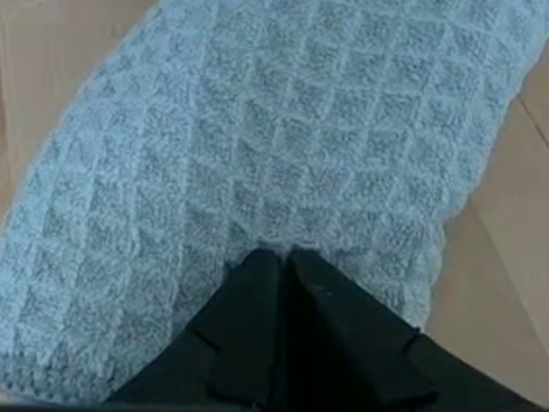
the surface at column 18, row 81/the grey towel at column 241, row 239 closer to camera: the grey towel at column 241, row 239
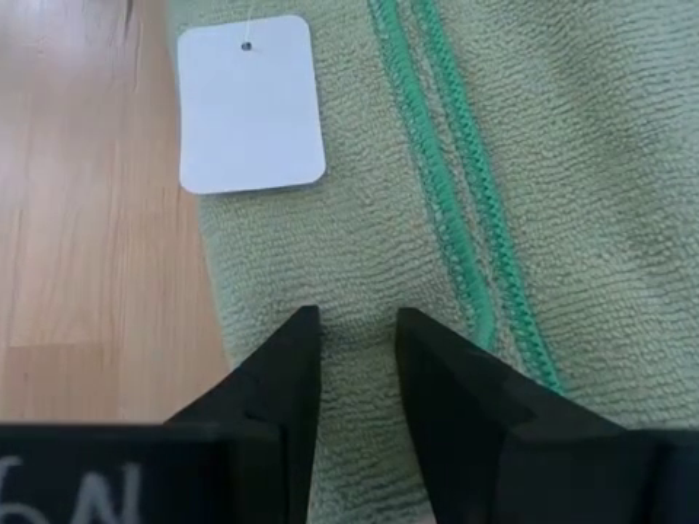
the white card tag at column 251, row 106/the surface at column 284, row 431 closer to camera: the surface at column 284, row 431
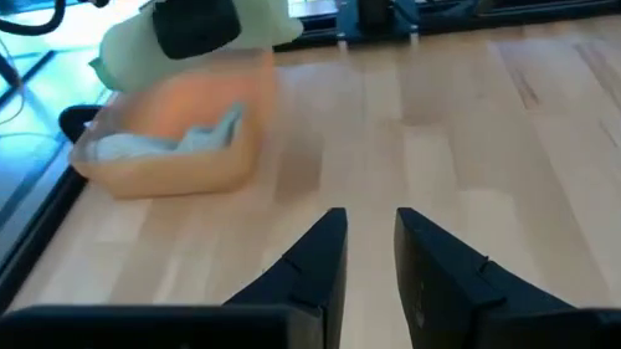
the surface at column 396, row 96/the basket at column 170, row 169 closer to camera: the basket at column 170, row 169
